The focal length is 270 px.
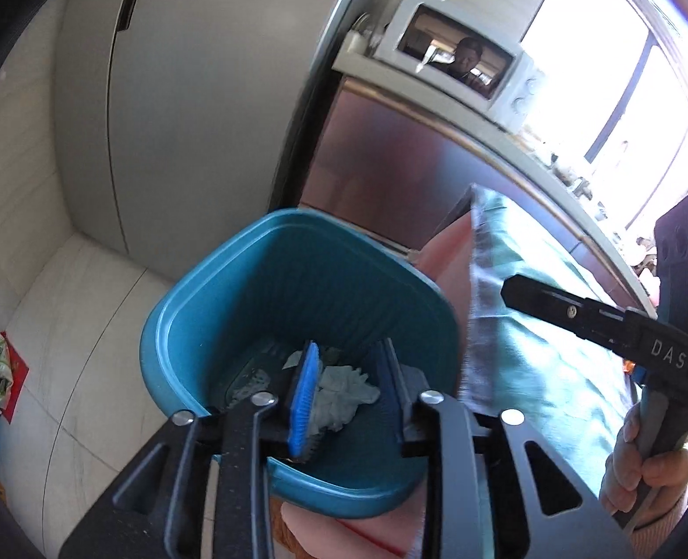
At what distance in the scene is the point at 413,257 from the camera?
1.573 ft

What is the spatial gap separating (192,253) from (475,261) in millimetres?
701

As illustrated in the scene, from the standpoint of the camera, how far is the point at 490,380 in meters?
0.125

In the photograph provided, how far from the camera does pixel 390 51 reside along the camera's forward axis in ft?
1.562

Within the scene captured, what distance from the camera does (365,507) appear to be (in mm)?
88

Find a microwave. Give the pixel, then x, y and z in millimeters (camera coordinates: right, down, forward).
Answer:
(454, 65), at (270, -526, 466)

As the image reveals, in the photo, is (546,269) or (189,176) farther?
(189,176)

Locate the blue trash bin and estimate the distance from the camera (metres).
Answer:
(257, 276), 0.230 metres

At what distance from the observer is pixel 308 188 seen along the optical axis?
0.587 m

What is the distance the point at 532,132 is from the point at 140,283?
1414mm

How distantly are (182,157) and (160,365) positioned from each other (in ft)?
1.763

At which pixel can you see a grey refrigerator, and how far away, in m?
(178, 126), 0.406 m

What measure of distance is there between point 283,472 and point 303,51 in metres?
0.478

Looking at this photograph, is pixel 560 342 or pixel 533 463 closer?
pixel 533 463

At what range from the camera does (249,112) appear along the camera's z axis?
1.260 ft

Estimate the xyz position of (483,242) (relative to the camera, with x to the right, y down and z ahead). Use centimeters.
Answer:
(13.3, -3.5, 23.2)

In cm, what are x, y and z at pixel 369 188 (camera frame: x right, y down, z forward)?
(5.5, -19.6, 56.0)

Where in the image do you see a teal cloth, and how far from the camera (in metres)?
(542, 346), 0.143 metres

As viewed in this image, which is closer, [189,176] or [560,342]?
[560,342]

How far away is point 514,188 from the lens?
477 mm

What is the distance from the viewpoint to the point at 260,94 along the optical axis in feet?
1.180
